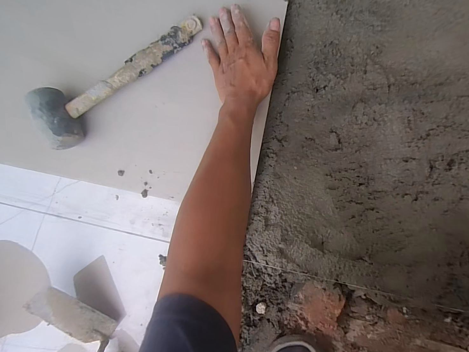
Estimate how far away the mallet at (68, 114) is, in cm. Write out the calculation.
Opposite edges: (28, 109), (202, 28)
Real span ≈ 29.4 cm
Span in the image = sqrt((202 - 28)^2 + (109 - 28)^2) = 192 px
Focal length ≈ 240 px
Depth = focal length * real span / span in the image = 240 * 29.4 / 192 = 36.8 cm
